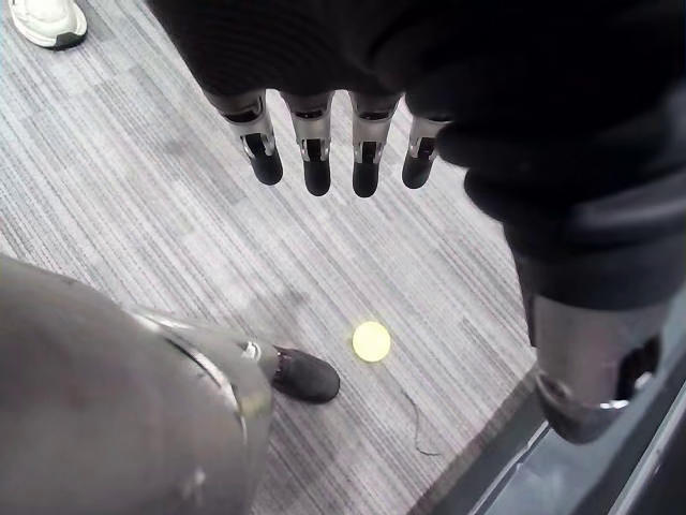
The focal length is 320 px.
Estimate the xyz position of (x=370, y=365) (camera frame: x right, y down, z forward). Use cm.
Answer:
(2.9, 16.5, 54.5)

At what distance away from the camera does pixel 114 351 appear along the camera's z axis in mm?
126

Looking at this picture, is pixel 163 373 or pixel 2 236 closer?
pixel 163 373

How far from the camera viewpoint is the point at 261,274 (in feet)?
1.818

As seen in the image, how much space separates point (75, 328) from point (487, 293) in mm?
617

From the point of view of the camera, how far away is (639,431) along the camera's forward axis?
0.463m

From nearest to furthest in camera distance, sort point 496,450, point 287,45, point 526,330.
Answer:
point 287,45, point 496,450, point 526,330

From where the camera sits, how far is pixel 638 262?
5.9 centimetres

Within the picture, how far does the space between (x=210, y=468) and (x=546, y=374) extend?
15.3 cm

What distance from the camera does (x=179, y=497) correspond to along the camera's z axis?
0.442 feet

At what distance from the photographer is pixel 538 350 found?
0.085 meters

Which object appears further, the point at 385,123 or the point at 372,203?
the point at 372,203

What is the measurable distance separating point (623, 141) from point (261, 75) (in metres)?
0.080

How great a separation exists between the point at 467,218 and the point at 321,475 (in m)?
0.523

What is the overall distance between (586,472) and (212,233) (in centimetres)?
65.5

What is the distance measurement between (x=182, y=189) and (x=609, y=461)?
77.0 cm

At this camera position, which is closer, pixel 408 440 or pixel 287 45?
pixel 287 45

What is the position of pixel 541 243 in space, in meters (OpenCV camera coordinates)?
(0.038, -0.005, 0.065)

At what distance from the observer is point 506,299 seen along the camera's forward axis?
624mm

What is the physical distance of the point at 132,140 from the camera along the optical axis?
0.572 m

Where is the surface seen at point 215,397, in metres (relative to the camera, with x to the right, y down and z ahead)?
(-0.074, 0.071, 0.177)

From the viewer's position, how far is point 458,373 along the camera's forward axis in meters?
0.567

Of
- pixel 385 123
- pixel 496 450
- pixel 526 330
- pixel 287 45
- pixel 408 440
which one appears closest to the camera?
pixel 287 45
